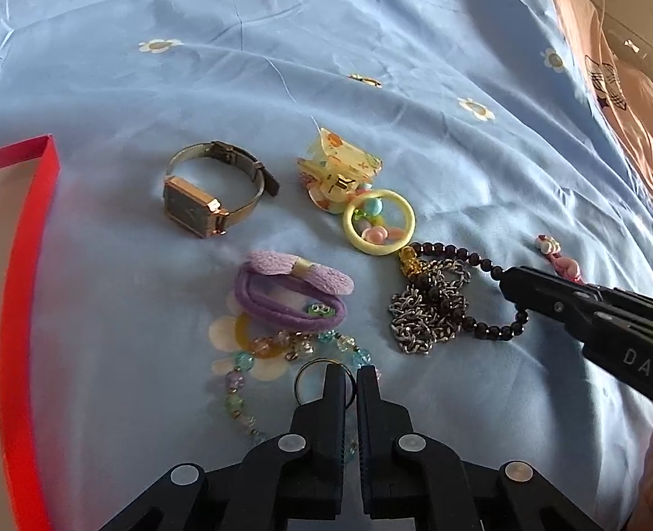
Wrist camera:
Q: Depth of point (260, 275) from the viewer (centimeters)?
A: 14.4 centimeters
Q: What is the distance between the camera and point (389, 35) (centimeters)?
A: 37.5 centimeters
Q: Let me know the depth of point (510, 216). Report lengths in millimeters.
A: 222 millimeters
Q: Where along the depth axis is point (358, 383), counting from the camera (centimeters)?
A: 10.7 centimeters
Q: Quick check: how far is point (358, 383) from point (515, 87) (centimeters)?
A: 53.6 centimeters
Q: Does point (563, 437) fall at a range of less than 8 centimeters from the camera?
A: No
